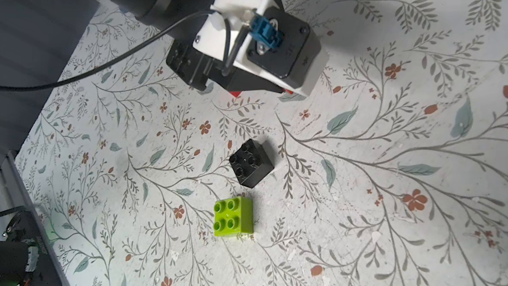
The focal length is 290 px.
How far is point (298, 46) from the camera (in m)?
0.18
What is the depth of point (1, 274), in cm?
40.2
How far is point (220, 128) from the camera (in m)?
0.34
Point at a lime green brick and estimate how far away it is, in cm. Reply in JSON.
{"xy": [233, 211], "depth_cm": 27.2}
